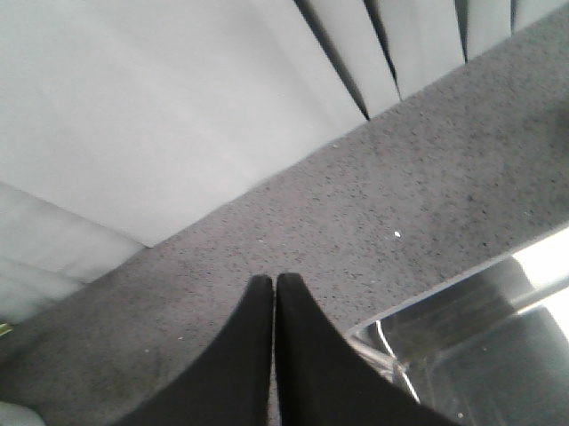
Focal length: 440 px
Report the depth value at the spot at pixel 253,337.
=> I'd estimate 8.3 cm.
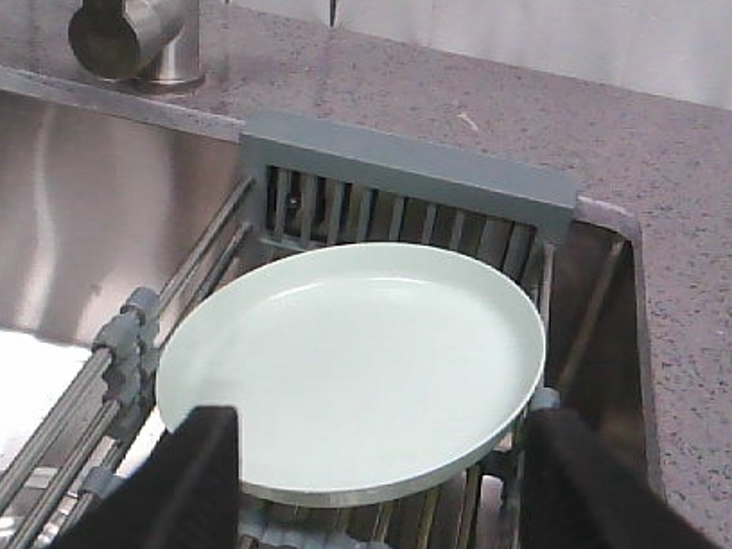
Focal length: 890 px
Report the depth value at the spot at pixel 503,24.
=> I'd estimate 63.9 cm.
